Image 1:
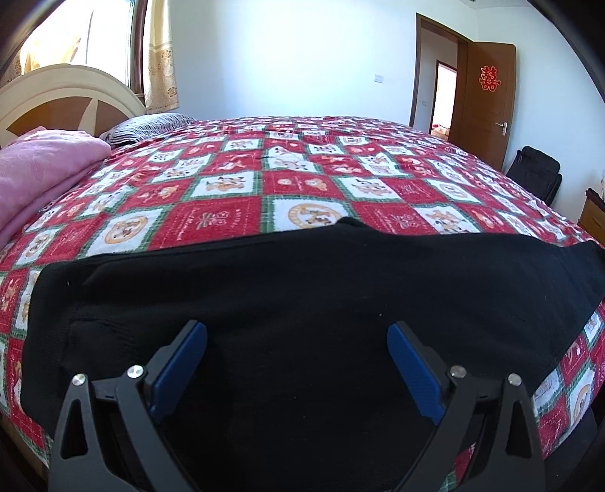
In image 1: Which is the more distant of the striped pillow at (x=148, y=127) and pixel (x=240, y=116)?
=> Pixel (x=240, y=116)
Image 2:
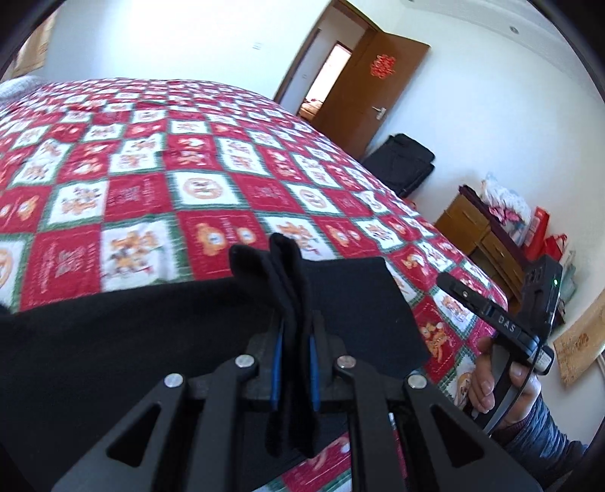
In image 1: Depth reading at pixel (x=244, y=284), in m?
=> 0.127 m
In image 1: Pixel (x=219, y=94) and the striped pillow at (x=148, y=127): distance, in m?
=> 1.293 m
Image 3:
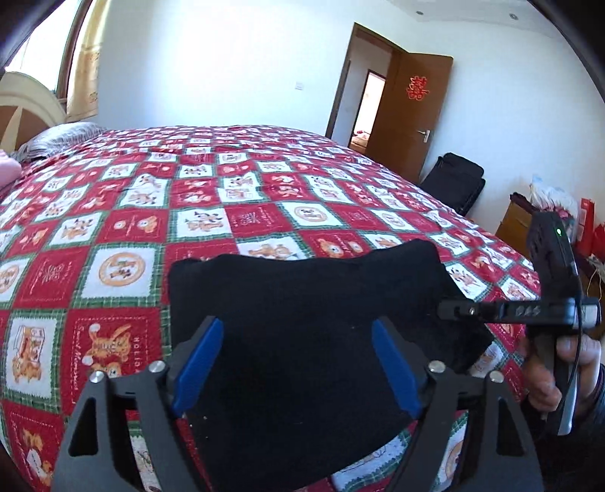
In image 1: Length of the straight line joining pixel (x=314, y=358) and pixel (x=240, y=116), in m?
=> 2.332 m
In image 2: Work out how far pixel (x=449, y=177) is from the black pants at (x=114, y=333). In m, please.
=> 2.327 m
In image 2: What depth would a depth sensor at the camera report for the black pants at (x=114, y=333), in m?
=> 0.109 m
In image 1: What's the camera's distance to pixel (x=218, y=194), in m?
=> 0.241 m
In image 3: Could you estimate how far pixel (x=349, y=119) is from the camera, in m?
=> 3.773 m
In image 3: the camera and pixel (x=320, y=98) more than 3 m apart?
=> No
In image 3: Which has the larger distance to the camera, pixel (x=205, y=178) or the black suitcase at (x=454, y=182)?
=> The black suitcase at (x=454, y=182)
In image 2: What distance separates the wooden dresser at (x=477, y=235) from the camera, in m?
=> 1.128 m
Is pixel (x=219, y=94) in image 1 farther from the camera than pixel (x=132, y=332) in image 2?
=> Yes
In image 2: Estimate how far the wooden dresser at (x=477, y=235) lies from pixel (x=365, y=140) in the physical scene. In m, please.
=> 1.583 m
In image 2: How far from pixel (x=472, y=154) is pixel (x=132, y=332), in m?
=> 2.373 m
